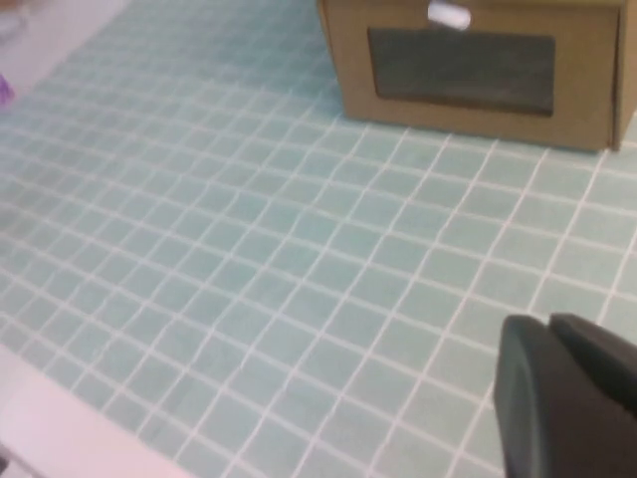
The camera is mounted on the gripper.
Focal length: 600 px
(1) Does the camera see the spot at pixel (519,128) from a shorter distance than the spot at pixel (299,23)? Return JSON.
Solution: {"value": true}
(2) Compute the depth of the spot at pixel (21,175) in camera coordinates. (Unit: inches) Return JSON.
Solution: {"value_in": 32.7}
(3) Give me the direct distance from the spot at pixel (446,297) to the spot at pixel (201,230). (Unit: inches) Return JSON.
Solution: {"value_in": 10.8}
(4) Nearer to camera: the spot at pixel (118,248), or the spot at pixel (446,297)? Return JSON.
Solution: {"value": "spot at pixel (446,297)"}
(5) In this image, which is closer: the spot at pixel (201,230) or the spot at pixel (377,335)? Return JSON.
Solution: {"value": "spot at pixel (377,335)"}
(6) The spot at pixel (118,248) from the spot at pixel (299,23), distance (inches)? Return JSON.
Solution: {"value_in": 16.9}
